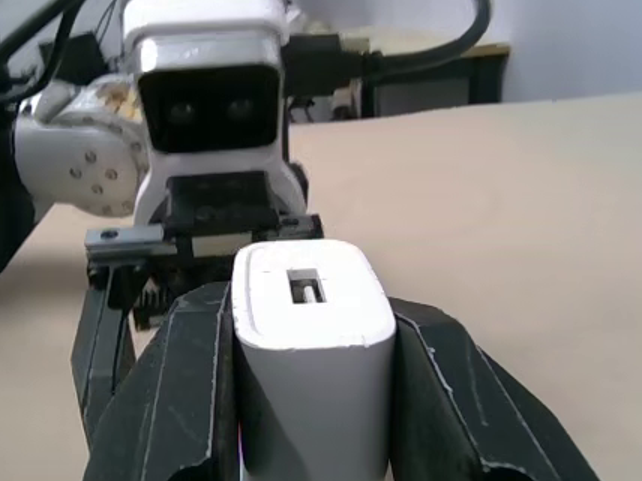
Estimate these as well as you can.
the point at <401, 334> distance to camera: 8.3 centimeters
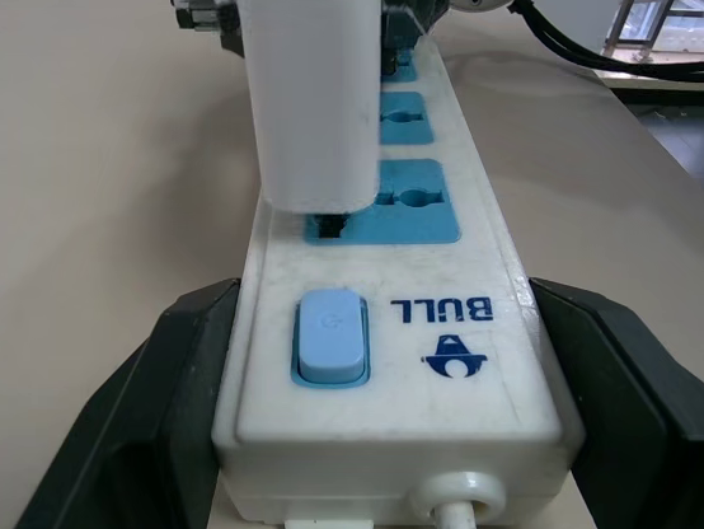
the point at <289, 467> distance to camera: 7.8 centimeters
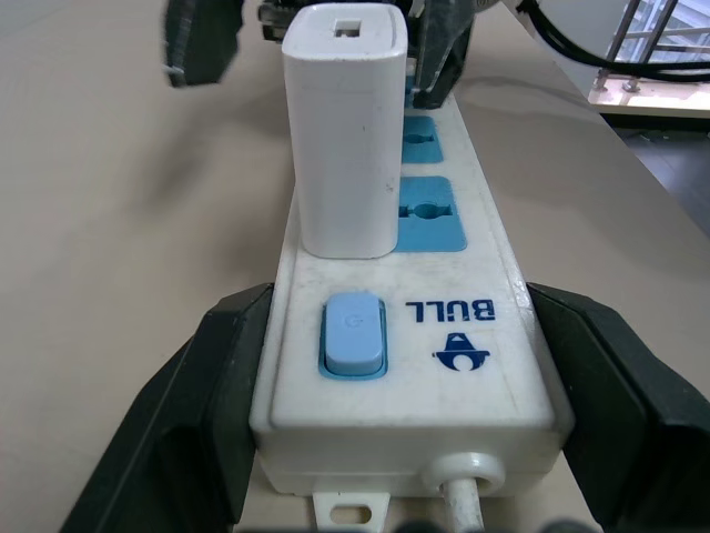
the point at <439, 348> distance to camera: 8.5 centimeters
